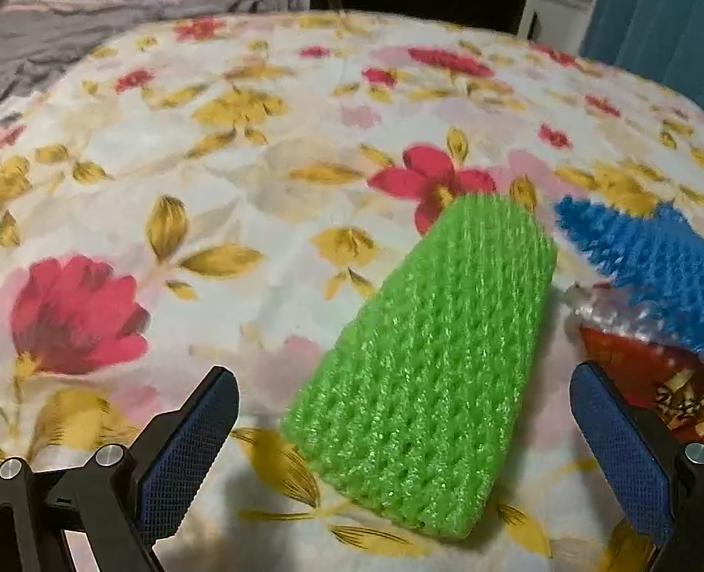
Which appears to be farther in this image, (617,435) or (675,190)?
(675,190)

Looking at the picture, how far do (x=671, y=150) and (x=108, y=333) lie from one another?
43.7cm

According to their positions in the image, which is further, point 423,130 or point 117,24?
point 117,24

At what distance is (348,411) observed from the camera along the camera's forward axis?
0.355ft

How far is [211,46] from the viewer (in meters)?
0.34

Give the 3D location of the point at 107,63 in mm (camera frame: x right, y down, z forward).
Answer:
(-262, -218, 322)

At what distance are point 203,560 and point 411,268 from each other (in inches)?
4.72

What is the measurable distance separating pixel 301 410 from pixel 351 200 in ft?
0.39

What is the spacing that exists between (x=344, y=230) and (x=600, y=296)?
0.11 metres

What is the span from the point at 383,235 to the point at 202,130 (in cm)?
14.3

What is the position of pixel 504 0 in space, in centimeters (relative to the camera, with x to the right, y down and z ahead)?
(46.6, -92.3, 102.5)

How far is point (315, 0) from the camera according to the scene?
1084 mm

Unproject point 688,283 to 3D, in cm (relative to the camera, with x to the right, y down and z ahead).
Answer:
(10.4, 0.1, 9.6)

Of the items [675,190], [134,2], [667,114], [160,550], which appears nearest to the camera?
[160,550]

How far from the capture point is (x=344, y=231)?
187 mm

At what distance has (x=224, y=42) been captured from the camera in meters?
0.35

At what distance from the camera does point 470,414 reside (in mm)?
105

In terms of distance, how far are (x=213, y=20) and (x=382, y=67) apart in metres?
0.25

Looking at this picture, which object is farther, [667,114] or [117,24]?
[117,24]

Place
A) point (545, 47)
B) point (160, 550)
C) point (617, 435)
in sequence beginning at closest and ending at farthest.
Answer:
point (617, 435) → point (160, 550) → point (545, 47)

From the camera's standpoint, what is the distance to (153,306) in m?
0.16

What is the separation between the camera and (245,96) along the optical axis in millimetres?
268

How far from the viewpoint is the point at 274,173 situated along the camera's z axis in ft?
0.69
